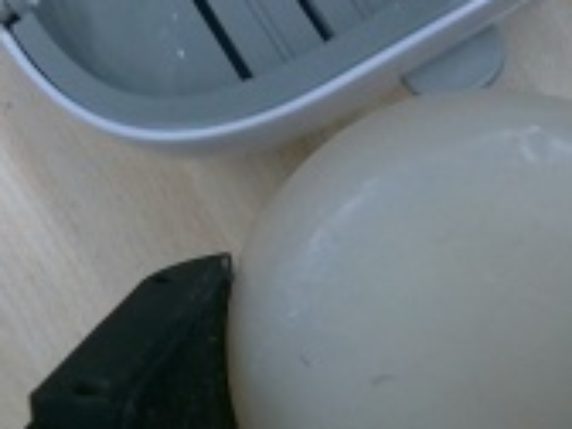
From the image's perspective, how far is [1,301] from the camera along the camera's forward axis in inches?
7.24

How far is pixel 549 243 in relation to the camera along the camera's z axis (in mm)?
72

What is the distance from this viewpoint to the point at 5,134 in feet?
0.602

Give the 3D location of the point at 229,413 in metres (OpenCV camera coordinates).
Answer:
(-0.006, 0.024, 0.090)

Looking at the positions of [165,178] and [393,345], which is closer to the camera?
[393,345]

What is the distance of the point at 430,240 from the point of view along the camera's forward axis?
0.243 feet

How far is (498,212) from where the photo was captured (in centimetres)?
7.3

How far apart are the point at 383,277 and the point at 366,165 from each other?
0.039 ft

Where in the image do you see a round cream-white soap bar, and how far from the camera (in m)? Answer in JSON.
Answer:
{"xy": [491, 345], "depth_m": 0.073}

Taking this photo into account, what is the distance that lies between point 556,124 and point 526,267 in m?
0.015

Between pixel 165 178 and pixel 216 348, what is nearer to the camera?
pixel 216 348

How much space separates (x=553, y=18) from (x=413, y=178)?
0.128 m

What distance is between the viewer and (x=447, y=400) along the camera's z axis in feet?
0.244

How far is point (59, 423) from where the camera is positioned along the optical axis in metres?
0.066

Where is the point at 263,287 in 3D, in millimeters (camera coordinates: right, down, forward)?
(-2, 8, 81)

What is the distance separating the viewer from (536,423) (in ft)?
0.240

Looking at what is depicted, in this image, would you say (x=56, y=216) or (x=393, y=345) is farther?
(x=56, y=216)

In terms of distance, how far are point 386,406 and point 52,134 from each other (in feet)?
0.427
